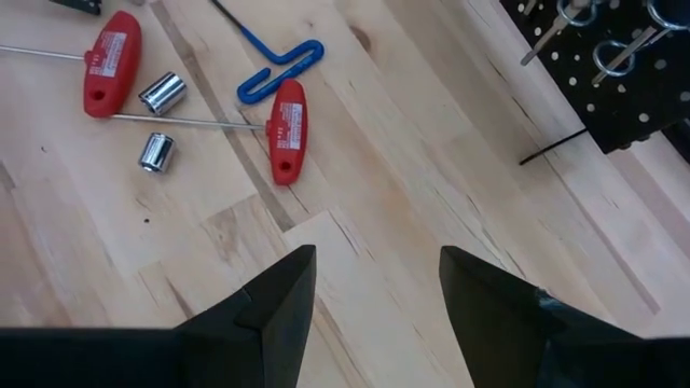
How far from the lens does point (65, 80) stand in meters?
0.220

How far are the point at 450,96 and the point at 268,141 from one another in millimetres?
155

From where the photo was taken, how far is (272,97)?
249 mm

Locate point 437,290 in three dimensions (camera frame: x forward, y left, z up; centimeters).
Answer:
(23.0, -6.0, -6.3)

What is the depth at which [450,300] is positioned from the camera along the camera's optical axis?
3.82 inches

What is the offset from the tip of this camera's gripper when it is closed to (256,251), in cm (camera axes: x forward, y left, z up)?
(10.3, 6.6, -1.6)

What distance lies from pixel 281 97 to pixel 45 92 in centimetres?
14.5

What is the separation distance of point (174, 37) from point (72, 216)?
5.46 inches

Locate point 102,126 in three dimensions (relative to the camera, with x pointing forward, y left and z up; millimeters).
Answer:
(216, 152, 43)

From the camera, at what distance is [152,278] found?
19.5 centimetres

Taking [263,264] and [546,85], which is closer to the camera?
[263,264]

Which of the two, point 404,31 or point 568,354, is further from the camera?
point 404,31

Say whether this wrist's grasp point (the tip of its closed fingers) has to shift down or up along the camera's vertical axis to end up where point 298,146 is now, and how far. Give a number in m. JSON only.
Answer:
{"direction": "up", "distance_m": 0.050}

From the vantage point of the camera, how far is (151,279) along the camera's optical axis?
0.194m

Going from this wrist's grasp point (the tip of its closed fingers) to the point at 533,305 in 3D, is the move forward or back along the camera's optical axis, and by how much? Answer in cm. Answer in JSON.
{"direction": "back", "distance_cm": 4.2}

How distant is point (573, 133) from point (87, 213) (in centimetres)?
37.0

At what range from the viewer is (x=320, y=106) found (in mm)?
255

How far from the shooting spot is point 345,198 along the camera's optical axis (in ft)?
0.775

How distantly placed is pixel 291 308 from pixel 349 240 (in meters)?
0.153

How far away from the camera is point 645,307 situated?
26.2 cm

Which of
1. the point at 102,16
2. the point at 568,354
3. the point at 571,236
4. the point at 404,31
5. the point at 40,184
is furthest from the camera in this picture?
the point at 404,31

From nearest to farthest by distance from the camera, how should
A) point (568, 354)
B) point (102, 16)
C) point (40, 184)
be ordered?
point (568, 354) → point (40, 184) → point (102, 16)

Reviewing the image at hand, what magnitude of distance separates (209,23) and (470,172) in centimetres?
22.6

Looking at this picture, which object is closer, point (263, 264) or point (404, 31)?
point (263, 264)

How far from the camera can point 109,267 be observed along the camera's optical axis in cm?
19.2

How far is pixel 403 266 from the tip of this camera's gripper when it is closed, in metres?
0.127

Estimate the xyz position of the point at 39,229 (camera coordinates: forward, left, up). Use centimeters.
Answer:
(19.0, 17.0, -1.8)
